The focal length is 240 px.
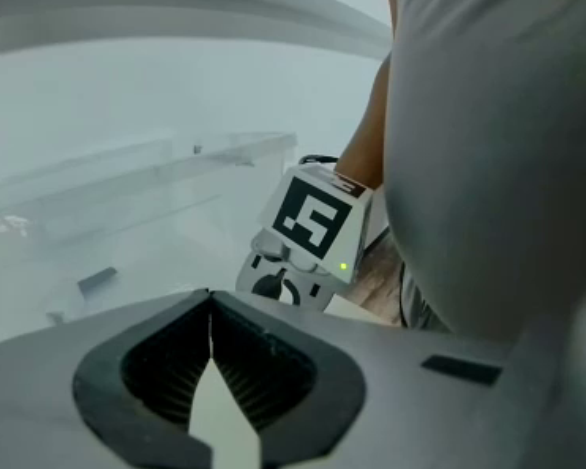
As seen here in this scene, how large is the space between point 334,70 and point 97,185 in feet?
2.843

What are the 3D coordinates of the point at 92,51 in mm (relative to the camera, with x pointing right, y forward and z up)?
(-340, 236, 318)

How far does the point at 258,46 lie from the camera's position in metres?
0.486

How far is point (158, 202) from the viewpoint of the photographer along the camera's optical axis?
0.169 metres

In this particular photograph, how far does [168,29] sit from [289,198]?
45.7 centimetres

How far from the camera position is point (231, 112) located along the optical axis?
0.513 meters

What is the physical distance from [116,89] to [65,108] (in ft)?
0.345

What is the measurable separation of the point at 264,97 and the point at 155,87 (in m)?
0.301

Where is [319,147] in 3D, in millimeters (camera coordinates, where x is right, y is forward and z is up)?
(105, 833, 300)

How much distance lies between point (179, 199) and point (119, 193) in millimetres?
52

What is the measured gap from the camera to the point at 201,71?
41.2 centimetres

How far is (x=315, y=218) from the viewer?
19.1 centimetres

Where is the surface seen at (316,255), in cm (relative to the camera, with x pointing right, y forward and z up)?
(1.9, 19.9, -1.6)

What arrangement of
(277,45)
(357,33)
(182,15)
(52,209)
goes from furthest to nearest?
(357,33)
(277,45)
(182,15)
(52,209)

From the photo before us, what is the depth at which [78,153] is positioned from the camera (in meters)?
0.301

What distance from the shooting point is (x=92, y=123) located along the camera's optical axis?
29.8 centimetres

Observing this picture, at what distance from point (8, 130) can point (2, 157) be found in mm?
52

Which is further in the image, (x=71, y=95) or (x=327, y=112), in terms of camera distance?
(x=327, y=112)

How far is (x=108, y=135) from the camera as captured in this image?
329 millimetres

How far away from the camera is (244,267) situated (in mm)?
259

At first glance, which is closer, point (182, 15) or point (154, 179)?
point (154, 179)

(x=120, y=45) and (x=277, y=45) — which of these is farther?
(x=277, y=45)

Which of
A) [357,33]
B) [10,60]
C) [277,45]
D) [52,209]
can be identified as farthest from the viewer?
[357,33]
